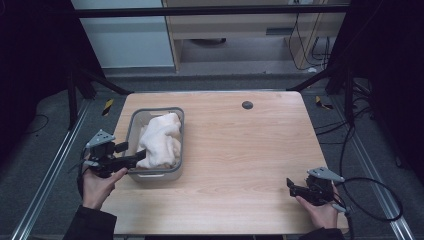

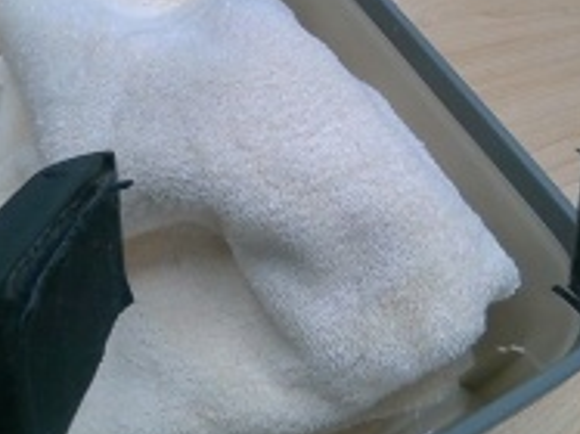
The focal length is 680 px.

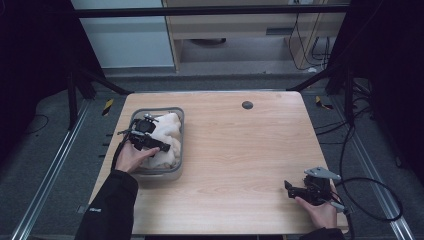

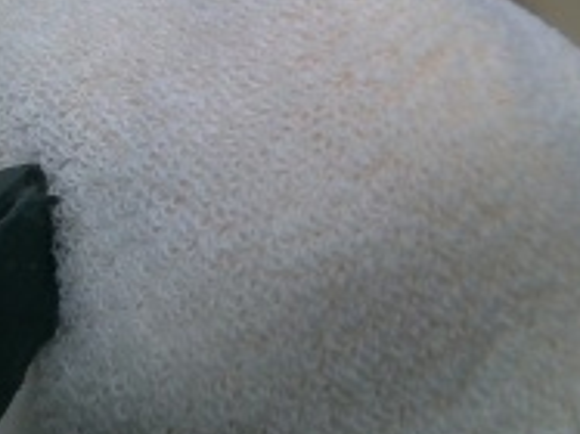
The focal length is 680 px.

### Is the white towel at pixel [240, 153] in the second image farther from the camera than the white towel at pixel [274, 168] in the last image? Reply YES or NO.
YES

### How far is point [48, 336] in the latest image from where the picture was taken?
8.6 centimeters

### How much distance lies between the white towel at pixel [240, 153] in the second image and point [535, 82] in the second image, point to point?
26.3 centimeters

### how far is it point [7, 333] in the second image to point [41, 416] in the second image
1.2 centimeters

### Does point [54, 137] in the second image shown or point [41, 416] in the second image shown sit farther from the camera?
point [54, 137] in the second image shown

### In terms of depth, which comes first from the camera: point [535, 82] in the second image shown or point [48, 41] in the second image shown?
point [48, 41] in the second image shown

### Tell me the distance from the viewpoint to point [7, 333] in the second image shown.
6.7 centimeters

